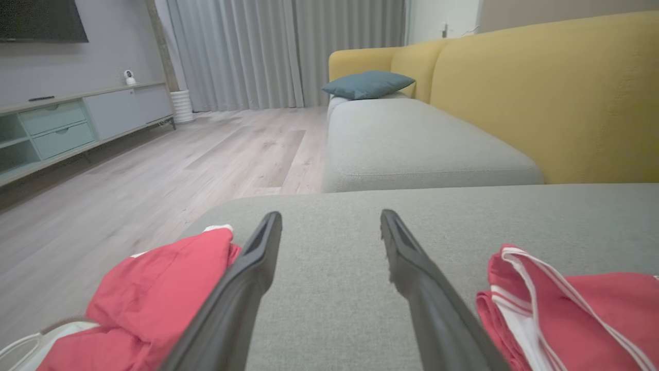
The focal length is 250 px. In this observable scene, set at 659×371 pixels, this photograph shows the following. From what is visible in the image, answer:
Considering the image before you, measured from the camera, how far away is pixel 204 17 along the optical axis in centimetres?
318.9

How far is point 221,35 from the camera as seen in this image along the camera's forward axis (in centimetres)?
328.1

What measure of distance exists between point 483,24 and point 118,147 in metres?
3.03

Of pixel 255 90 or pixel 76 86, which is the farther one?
pixel 255 90

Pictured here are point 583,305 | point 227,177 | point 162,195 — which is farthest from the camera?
point 227,177

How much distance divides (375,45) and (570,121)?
3.31 m

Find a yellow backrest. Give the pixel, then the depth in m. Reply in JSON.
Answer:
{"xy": [541, 93], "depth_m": 0.670}

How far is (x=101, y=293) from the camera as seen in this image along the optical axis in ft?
0.80

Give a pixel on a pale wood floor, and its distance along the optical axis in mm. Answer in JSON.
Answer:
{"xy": [155, 170], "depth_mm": 1659}

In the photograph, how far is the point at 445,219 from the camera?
355 millimetres

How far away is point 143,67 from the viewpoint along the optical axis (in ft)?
8.79

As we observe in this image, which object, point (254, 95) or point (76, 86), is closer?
point (76, 86)

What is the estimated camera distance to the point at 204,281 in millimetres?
244

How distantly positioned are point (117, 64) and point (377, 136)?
2.93 meters

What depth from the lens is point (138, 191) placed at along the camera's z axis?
1.38 meters

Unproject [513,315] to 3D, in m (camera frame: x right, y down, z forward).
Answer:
(0.149, 0.096, 0.199)

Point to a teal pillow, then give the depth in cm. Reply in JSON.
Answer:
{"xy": [368, 84], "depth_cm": 161.7}

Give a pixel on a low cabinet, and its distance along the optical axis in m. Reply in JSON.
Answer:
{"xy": [52, 128], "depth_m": 1.493}

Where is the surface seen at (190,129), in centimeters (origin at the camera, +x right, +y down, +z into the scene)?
(-152.1, -73.6, 272.1)

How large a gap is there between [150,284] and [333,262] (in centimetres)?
19.0

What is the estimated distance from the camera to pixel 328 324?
0.23m
